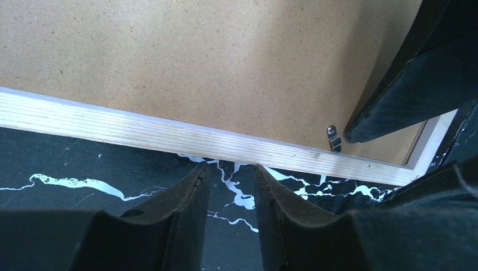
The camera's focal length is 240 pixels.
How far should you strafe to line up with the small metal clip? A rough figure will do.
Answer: right 7 cm
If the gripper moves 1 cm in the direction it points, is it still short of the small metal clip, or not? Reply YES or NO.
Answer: YES
